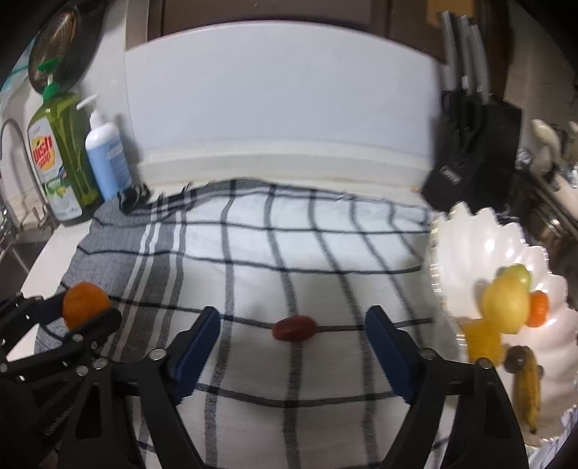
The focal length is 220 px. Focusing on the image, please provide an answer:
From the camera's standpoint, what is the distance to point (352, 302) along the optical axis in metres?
0.19

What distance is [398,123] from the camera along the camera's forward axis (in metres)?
0.29

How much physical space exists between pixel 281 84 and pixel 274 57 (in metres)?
0.04

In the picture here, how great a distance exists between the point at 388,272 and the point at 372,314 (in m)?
0.14

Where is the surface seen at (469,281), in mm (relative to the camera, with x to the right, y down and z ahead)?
(210, 39, 200)

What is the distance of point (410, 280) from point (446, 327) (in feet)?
0.37

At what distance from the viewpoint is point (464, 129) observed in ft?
0.68

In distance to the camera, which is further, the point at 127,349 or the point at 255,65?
the point at 255,65

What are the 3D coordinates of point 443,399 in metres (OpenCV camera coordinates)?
(0.045, 0.046, 0.044)

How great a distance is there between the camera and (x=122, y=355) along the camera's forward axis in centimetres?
13.1

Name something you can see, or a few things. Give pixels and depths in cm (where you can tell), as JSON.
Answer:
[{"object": "lemon", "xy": [505, 307]}, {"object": "white scalloped bowl", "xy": [469, 245], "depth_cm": 21.1}, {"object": "cloth", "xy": [289, 234], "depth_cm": 24.7}, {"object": "white wall panel", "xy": [282, 108], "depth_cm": 27.7}, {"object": "small orange fruit", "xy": [538, 308]}, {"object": "banana", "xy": [527, 389]}]

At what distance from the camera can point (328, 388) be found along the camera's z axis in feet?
0.44

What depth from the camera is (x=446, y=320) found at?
105mm

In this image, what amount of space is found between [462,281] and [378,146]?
24.9 cm

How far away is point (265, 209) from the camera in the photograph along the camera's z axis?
0.27m

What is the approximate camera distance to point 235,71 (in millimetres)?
229

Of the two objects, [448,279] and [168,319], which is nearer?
[168,319]

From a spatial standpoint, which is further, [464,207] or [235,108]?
[235,108]
